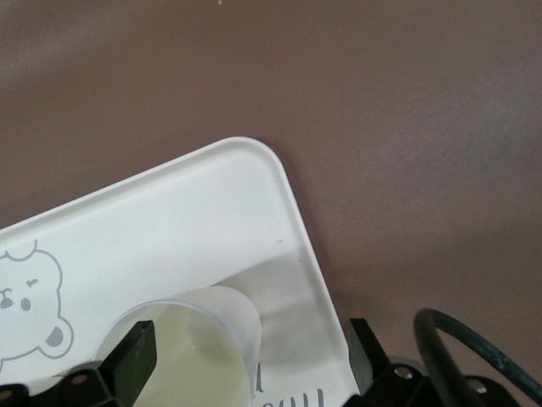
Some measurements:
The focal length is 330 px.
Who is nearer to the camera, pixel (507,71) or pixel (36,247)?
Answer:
Pixel (507,71), I think.
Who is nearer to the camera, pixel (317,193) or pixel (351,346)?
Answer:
Pixel (351,346), I think.
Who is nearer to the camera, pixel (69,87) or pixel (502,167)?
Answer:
Pixel (502,167), I think.
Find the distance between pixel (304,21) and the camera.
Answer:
Estimated at 227 millimetres.
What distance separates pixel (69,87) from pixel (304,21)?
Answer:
184 millimetres or so.
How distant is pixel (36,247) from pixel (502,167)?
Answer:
Roughly 331 millimetres in a straight line.
